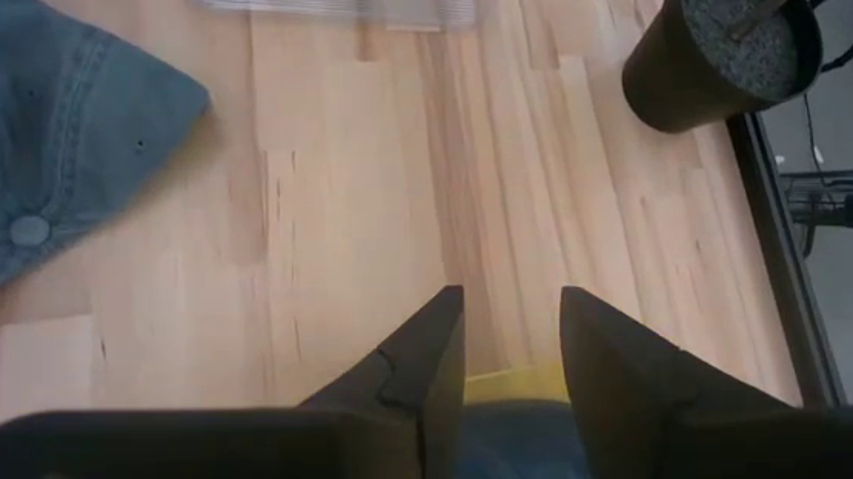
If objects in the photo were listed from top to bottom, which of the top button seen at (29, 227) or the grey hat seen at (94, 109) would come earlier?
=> The grey hat.
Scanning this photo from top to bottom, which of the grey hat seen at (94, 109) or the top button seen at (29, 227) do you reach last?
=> The top button.
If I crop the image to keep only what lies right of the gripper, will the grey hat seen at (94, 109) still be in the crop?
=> No.
